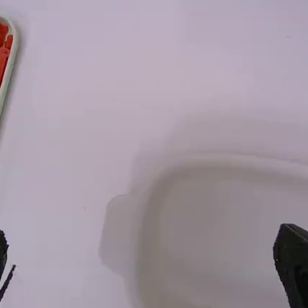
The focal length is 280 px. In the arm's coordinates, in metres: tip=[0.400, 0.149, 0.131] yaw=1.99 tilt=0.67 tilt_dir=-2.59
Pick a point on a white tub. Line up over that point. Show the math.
White tub: at (246, 180)
Going straight down, the gripper lands at: (162, 215)
Offset right in the image ≈ 0.076 m
Offset up in the image ≈ 0.031 m
Image right, in the arm's axes = (cos(yaw), sin(yaw)) = (cos(1.99), sin(1.99)) = (-0.407, 0.913)
Image up, in the arm's axes = (-sin(yaw), cos(yaw)) = (-0.913, -0.407)
Move = offset right × image right + offset up × image up = 0.076 × (-0.407, 0.913) + 0.031 × (-0.913, -0.407) = (-0.059, 0.057) m
New position = tip + move = (0.400, 0.149) + (-0.059, 0.057) = (0.341, 0.206) m
Distance to move = √((-0.059)² + 0.057²) = 0.082 m
Lined up already (within 0.02 m)? 0.082 ≥ 0.02, so no
